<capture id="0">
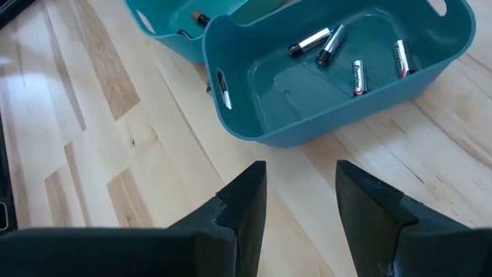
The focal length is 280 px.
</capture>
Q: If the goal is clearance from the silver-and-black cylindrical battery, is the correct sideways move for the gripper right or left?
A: Left.
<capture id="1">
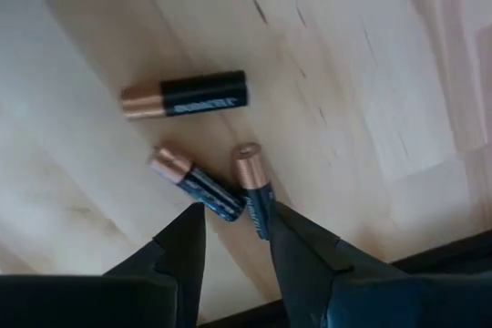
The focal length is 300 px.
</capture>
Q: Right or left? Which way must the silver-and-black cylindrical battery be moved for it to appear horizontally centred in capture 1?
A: Right.
